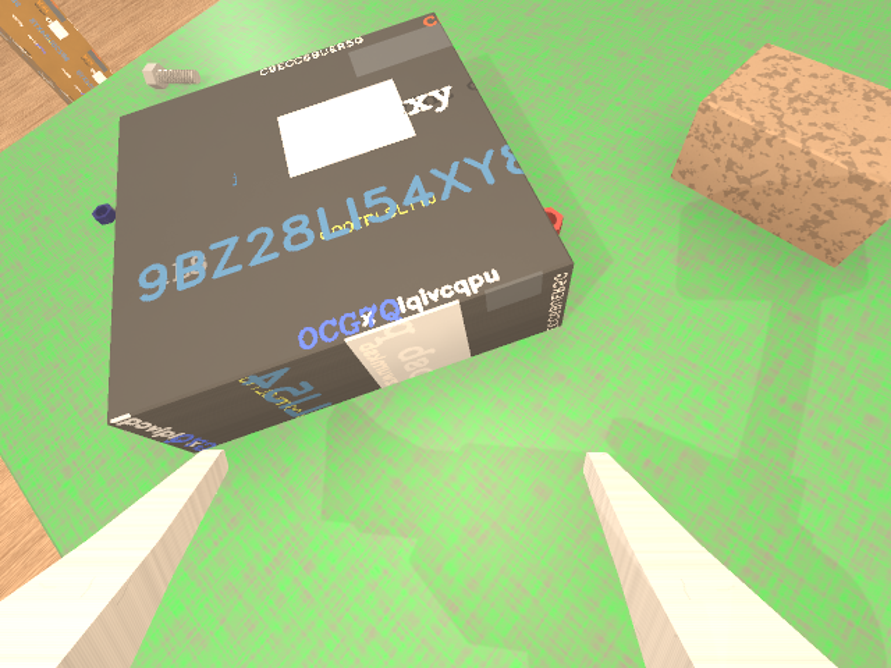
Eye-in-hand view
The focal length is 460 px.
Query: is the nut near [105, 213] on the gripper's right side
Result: No
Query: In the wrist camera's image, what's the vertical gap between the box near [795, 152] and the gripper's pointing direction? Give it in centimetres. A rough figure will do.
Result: up 8
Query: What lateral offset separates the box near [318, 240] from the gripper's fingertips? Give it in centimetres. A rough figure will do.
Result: left 3
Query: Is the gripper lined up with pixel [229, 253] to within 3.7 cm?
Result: No
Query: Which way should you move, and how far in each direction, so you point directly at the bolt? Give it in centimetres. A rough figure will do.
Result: left 16 / up 11
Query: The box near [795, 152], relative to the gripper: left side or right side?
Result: right
